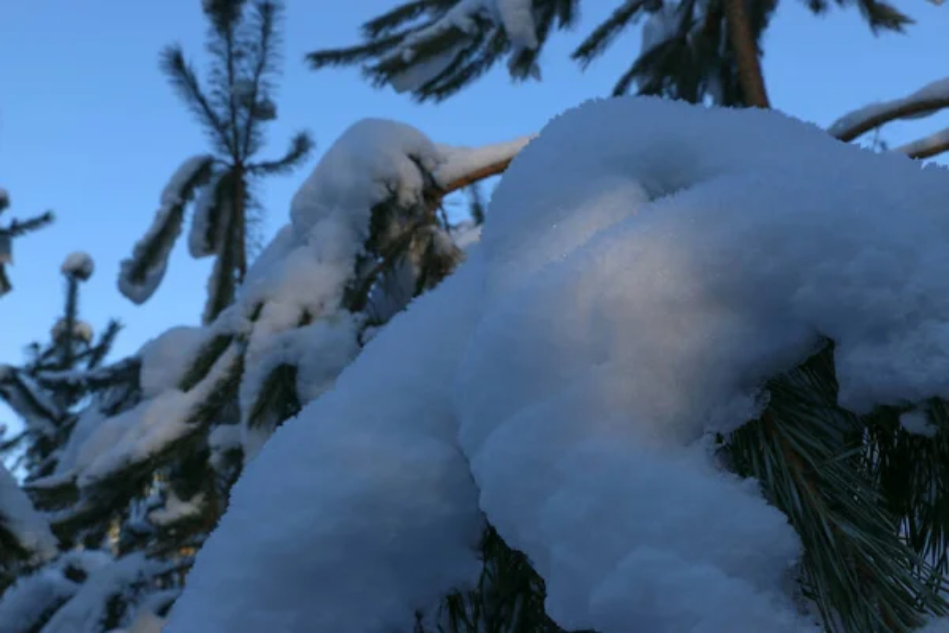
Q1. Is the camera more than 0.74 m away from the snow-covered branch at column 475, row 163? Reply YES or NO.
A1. YES.

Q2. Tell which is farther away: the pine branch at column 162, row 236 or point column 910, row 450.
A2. The pine branch at column 162, row 236.

